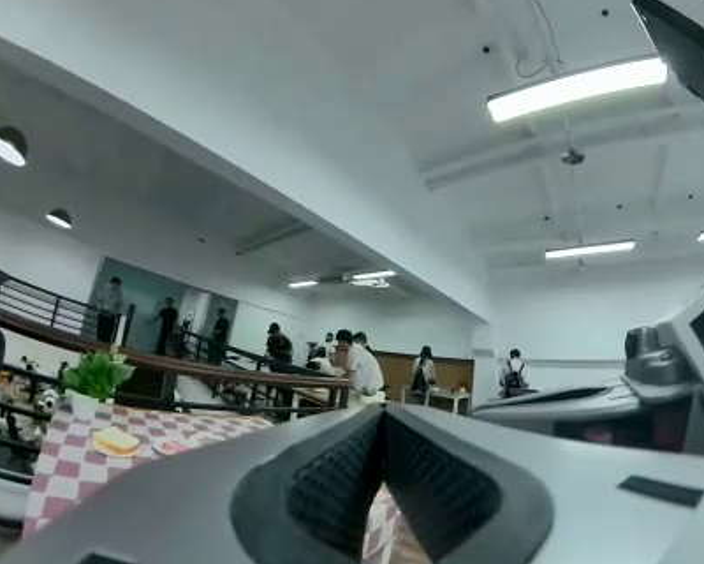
How far does the camera sit from the spot at (467, 355)? Measure in feet. Leave out the unit.
15.5

Tell me how far into the scene the spot at (349, 92) sits, measured from the camera. Measure in feet. Leave out the unit.
7.2

Of the two, the spot at (418, 388) and the spot at (322, 261), which one is farther back?
spot at (322, 261)

The spot at (384, 83) to the spot at (467, 355), how far? Measure in feet. Leave out the unit.
15.2

How far is the spot at (349, 92) away from the spot at (418, 388)? Measure in feet. Leave out the unit.
13.9

checking depth order, the spot at (423, 177) or the spot at (384, 83) nearer the camera?
spot at (384, 83)

Estimate the camera's range to the spot at (592, 173). Measure in feet. Leave out the unit.
7.3

The spot at (322, 261) from the spot at (592, 173), distance? Measure in feet. Leave out the unit.
16.8

